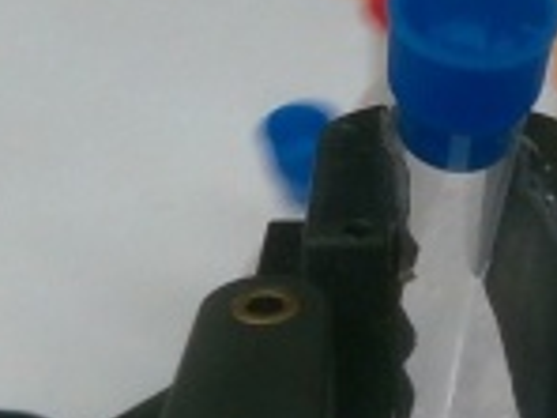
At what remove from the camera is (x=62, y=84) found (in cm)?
35.6

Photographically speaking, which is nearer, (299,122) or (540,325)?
(540,325)

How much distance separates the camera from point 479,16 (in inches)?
2.44

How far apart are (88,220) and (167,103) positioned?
0.211ft

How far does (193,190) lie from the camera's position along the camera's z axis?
0.314m

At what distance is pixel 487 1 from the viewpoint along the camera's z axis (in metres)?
0.062

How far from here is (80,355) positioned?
273 mm

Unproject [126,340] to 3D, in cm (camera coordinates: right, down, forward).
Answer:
(-4.8, 4.2, 27.5)

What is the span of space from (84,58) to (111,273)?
4.64 inches

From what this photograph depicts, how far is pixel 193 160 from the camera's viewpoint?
323 mm

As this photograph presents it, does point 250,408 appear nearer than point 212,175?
Yes

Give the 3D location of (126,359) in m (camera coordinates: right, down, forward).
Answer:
(-0.047, 0.047, 0.271)

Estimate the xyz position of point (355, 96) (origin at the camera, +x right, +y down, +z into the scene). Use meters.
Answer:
(0.033, -0.048, 0.342)

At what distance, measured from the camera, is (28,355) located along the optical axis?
0.900 ft

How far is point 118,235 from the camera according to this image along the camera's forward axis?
30.2 centimetres

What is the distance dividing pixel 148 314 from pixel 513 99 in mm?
230

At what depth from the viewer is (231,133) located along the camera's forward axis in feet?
1.089

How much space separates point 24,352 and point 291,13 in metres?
0.193

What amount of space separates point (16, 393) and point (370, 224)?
0.710 ft

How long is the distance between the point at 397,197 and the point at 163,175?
0.804ft

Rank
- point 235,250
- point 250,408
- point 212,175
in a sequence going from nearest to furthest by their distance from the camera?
point 250,408 < point 235,250 < point 212,175

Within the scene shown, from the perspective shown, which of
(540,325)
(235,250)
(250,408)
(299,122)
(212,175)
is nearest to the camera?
(250,408)

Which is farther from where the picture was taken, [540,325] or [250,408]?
[540,325]
